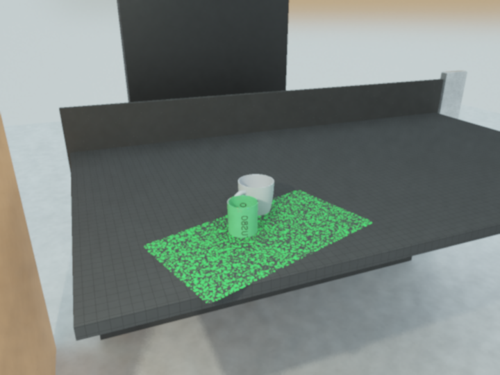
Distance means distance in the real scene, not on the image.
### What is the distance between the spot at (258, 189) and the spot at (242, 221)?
roughly 10.3 cm

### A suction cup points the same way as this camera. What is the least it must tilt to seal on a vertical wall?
roughly 23 degrees

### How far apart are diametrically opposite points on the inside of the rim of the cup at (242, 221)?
roughly 6.0 cm

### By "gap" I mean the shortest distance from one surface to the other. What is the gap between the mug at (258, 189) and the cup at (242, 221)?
roughly 1.1 cm

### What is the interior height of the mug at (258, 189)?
roughly 6.9 cm

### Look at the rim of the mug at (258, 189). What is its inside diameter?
roughly 7.8 cm

